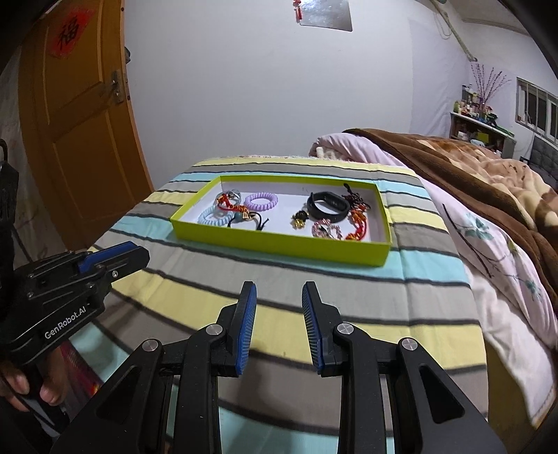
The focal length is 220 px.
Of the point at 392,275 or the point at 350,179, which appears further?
the point at 350,179

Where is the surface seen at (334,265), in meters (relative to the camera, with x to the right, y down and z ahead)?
(0.064, 0.034, 0.231)

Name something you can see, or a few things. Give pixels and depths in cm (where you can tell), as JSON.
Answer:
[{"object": "orange door", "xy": [80, 115]}, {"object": "black wristband", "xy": [328, 206]}, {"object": "lime-green tray", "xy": [279, 242], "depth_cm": 23.6}, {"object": "purple coil hair tie", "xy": [261, 201]}]

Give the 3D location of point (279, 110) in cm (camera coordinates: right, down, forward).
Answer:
(1.5, -80.0, 122.7)

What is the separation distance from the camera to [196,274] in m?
0.235

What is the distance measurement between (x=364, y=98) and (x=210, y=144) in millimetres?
1162

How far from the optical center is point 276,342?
16.6 centimetres

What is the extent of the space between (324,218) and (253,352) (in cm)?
19.3

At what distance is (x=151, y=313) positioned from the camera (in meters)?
0.190

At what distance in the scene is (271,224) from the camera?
29.7 centimetres

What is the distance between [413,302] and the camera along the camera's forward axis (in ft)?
0.580

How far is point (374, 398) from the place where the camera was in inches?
1.70

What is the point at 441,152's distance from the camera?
61.2cm

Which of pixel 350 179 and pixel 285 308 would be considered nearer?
pixel 285 308

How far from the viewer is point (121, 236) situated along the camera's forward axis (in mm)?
311

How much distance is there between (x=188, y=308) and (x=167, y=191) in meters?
0.335

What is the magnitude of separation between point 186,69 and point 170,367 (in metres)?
1.455

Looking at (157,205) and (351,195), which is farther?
(157,205)
